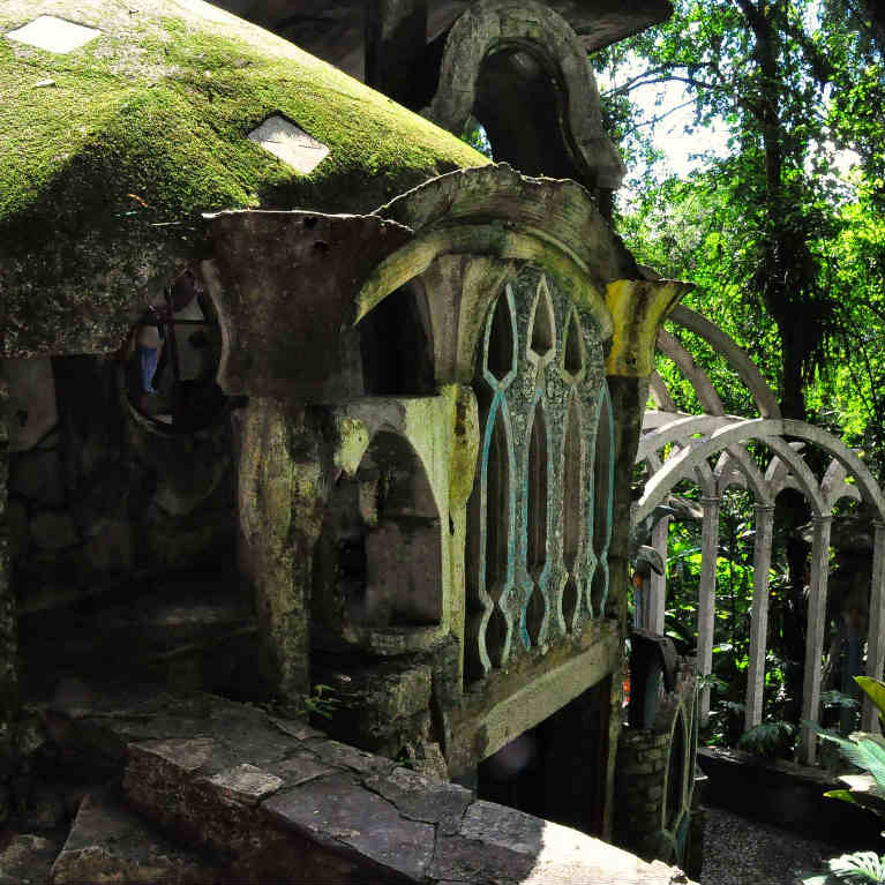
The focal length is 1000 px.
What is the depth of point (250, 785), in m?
2.941
